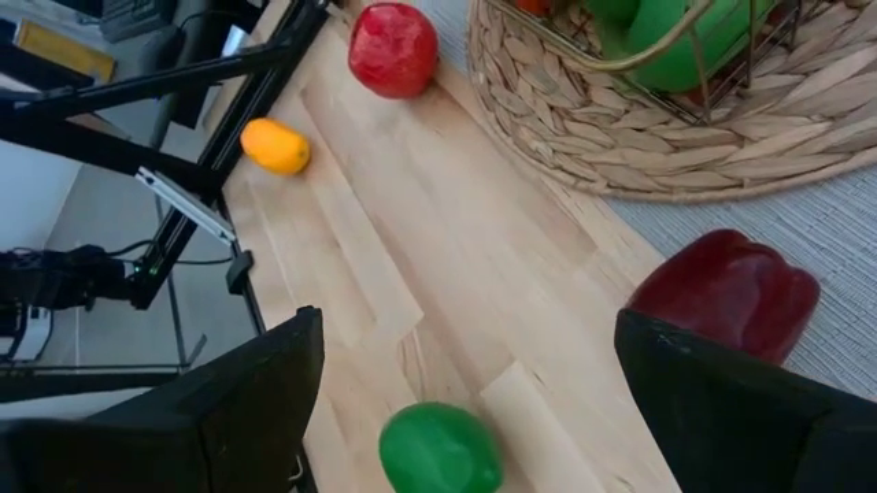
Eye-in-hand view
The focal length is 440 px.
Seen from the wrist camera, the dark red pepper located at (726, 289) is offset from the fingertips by 12 cm to the right.
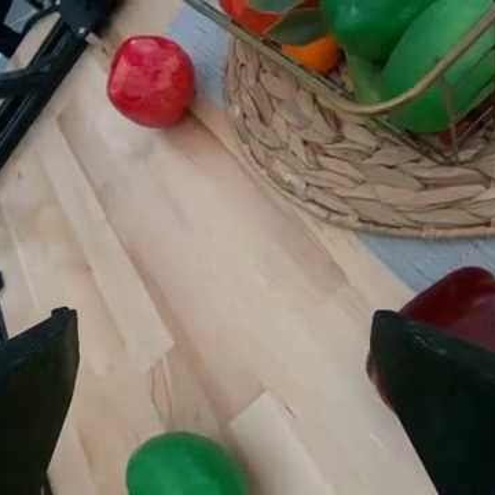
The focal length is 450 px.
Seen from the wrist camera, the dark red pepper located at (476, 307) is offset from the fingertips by 12 cm to the right.
